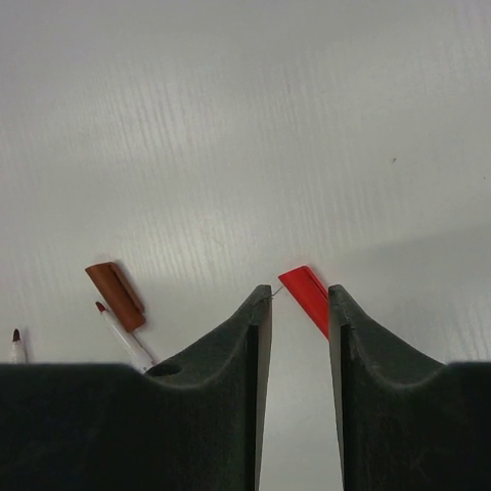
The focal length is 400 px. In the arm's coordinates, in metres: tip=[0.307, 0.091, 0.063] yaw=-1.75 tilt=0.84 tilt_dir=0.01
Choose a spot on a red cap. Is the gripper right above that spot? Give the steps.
Red cap: at (301, 281)
Going straight down, the gripper lands at: (321, 276)
Gap right in the image ≈ -0.009 m
Gap up in the image ≈ -0.002 m
Image right, in the arm's axes = (cos(yaw), sin(yaw)) = (cos(-1.75), sin(-1.75)) = (-0.178, -0.984)
Image up, in the arm's axes = (-sin(yaw), cos(yaw)) = (0.984, -0.178)
Move = gap right · image right + gap up · image up = -0.009 · (-0.178, -0.984) + (-0.002) · (0.984, -0.178) = (0.000, 0.009) m
Goal = tip + move = (0.307, 0.091) + (0.000, 0.009) = (0.307, 0.100) m
Length of the move = √(0.000² + 0.009²) = 0.009 m
Lined up (within 0.02 m)? 0.009 < 0.02, so yes
